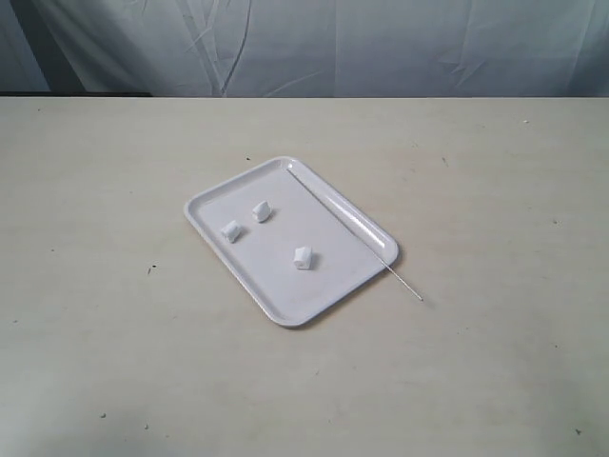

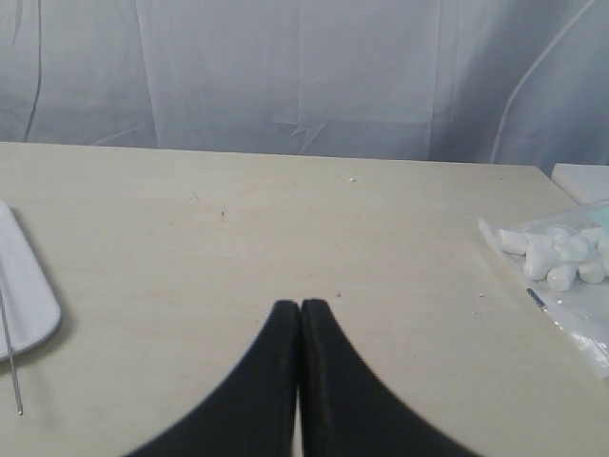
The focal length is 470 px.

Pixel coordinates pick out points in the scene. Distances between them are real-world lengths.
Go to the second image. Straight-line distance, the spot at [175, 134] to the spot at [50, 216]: 33.4 cm.
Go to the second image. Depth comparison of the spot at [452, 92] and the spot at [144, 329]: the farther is the spot at [452, 92].
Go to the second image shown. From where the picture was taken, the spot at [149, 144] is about 82.9 cm away.
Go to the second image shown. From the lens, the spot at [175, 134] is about 81.7 cm away.
